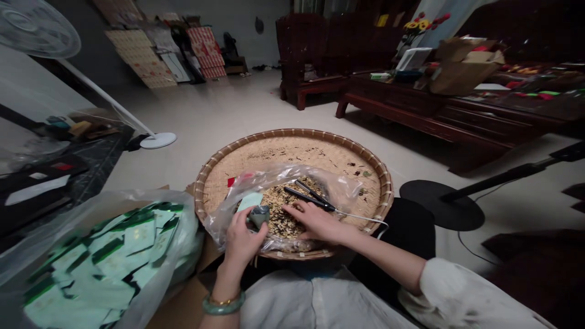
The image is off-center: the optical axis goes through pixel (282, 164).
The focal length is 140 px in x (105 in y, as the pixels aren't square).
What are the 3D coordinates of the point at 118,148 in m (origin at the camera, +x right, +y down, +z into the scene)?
(-1.732, -0.221, 1.502)

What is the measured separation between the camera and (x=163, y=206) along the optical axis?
493 mm

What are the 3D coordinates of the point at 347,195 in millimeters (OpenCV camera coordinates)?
(160, 101, 350)

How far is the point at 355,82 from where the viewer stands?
140.9 cm

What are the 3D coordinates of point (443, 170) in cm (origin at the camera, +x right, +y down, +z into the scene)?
(126.3, 7.0, 111.3)

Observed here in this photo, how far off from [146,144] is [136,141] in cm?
19.5

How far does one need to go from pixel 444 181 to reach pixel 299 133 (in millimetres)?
1191

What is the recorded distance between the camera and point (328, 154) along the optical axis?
2.140 ft

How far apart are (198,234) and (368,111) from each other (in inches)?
76.62

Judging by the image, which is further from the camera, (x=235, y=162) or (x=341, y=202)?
(x=235, y=162)

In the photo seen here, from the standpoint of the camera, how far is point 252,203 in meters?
0.43

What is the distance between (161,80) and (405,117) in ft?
16.39

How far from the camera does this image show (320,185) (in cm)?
47.4

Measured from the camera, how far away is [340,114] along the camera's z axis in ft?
5.63

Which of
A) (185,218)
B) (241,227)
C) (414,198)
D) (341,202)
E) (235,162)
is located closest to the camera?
(241,227)

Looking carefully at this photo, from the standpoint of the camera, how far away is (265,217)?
1.063ft

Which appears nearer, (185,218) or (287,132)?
(185,218)

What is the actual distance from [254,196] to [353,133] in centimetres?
164.4

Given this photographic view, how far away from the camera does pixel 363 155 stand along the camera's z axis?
58.3 centimetres

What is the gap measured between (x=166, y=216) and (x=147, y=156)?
1514 millimetres

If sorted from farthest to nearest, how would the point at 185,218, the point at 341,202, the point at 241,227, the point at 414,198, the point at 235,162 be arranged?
the point at 414,198 → the point at 235,162 → the point at 341,202 → the point at 185,218 → the point at 241,227

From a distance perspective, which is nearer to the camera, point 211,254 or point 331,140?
point 211,254

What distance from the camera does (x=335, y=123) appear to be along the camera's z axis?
1.79m
